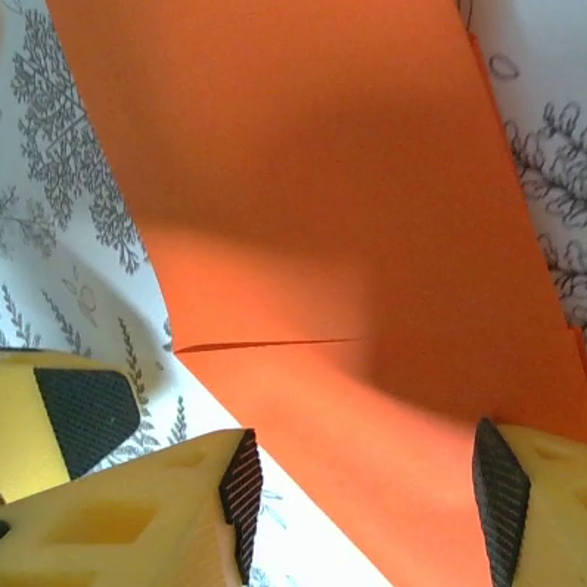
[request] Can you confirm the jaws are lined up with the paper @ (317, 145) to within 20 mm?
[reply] no
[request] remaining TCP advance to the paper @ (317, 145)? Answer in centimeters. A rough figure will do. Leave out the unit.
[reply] 3
